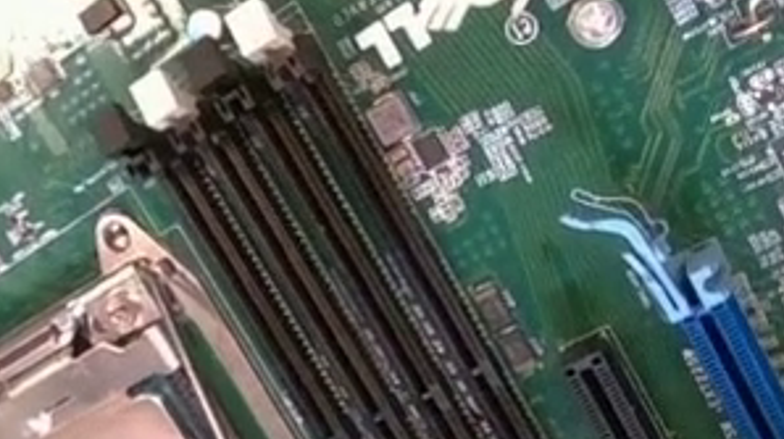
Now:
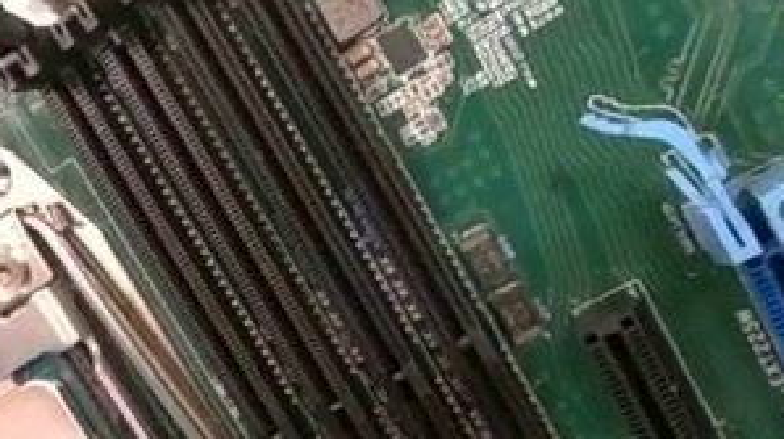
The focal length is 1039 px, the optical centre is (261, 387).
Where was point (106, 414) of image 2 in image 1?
[199, 421]
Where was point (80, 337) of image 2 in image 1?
[180, 363]
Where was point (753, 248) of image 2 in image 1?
[685, 311]
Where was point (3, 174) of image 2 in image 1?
[123, 234]
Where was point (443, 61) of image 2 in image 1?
[462, 161]
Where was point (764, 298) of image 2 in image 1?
[697, 345]
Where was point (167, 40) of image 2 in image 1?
[252, 139]
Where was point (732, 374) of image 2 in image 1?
[679, 397]
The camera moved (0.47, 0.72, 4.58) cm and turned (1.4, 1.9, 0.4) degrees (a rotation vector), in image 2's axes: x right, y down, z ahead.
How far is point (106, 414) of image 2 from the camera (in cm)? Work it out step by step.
Match in image 1: (199, 421)
Lens distortion: small
With the camera's turn undone = (199, 421) rotated by (-1.4, -1.9, -0.4) degrees = (165, 447)
Parallax in x = 165 − 106 = 59 px
Pixels from centre = 165 − 261 = -96 px
Depth = (focal length × move right − pixels from centre × move ahead) / parallax = (1039 × 0.47 − (-96) × 4.58) / 59 = (488.33 − (-439.68)) / 59 = 928.01 / 59 = 15.7 cm
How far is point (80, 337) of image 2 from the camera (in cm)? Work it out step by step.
Match in image 1: (180, 363)
Lens distortion: small
With the camera's turn undone = (180, 363) rotated by (-1.4, -1.9, -0.4) degrees = (145, 389)
Parallax in x = 145 − 80 = 65 px
Pixels from centre = 145 − 261 = -116 px
Depth = (focal length × move right − pixels from centre × move ahead) / parallax = (1039 × 0.47 − (-116) × 4.58) / 65 = (488.33 − (-531.28)) / 65 = 1019.61 / 65 = 15.7 cm
